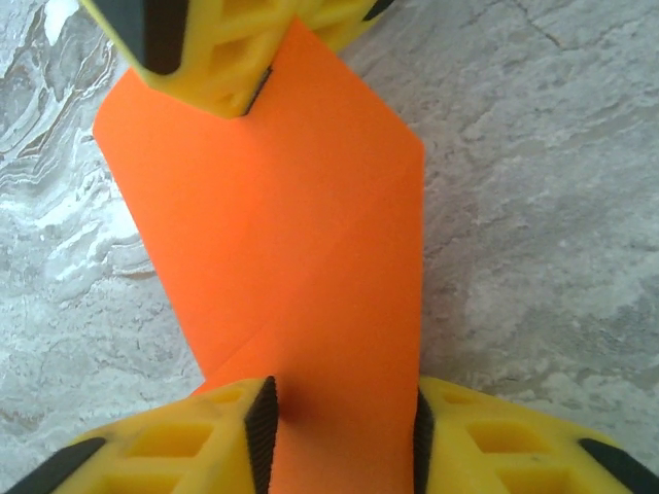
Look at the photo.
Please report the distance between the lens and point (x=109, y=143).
0.135 m
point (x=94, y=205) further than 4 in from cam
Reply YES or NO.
YES
